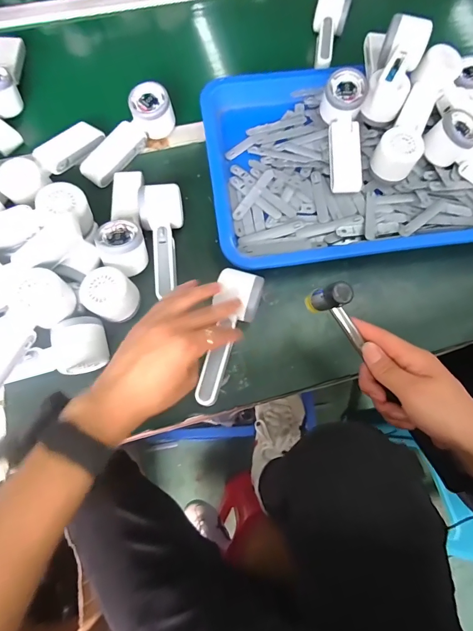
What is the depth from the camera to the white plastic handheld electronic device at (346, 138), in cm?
51.7
